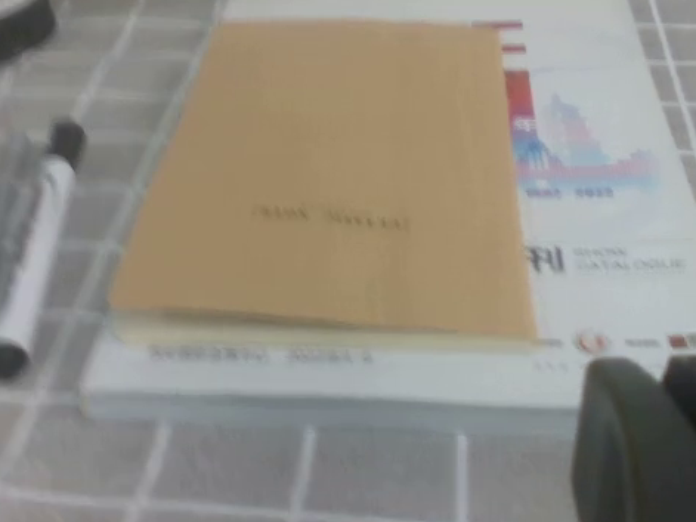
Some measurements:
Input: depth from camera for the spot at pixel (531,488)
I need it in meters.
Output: Approx. 0.272 m
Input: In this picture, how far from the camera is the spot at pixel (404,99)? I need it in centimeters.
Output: Approx. 40.0 cm
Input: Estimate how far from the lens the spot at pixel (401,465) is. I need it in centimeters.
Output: Approx. 27.9 cm
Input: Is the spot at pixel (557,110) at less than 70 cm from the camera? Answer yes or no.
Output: Yes
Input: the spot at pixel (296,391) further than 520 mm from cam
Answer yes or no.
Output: No
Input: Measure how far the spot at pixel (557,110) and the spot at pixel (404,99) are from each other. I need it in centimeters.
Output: Approx. 7.0 cm
